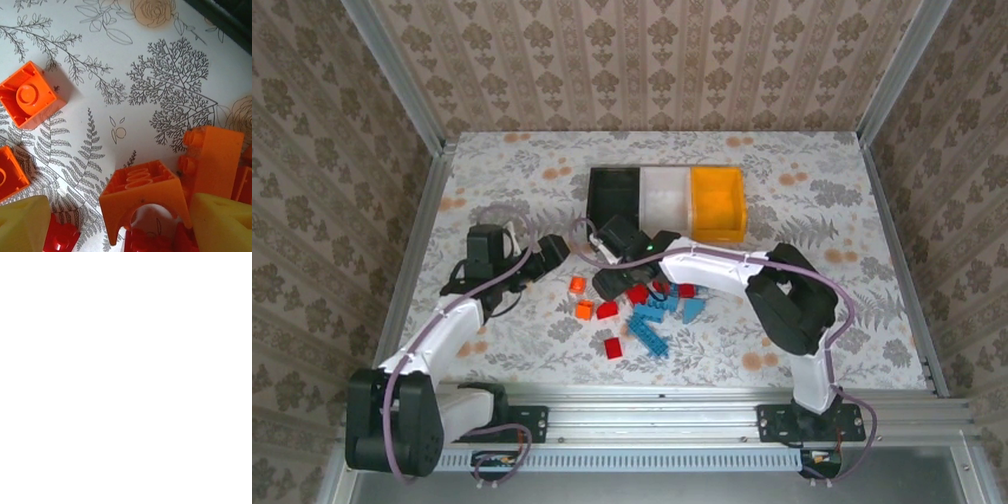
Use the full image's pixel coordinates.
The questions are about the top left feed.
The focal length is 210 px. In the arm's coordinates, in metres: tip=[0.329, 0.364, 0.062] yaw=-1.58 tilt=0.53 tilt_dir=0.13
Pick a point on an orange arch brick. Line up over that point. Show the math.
Orange arch brick: pixel (142, 191)
Going straight down, the gripper lands at: (120, 204)
Offset right in the image ≈ 0.009 m
Offset up in the image ≈ 0.009 m
Image right, in the arm's axes = (cos(yaw), sin(yaw)) = (cos(-1.58), sin(-1.58)) = (-0.009, -1.000)
Image up, in the arm's axes = (-sin(yaw), cos(yaw)) = (1.000, -0.009)
Move = offset right * image right + offset up * image up = 0.009 * (-0.009, -1.000) + 0.009 * (1.000, -0.009) = (0.009, -0.009) m
Target = tip + move = (0.329, 0.364) + (0.009, -0.009) = (0.338, 0.355) m
Length of the move = sqrt(0.009^2 + (-0.009)^2) = 0.013 m
Already lined up (within 0.02 m)? 0.013 < 0.02, so yes
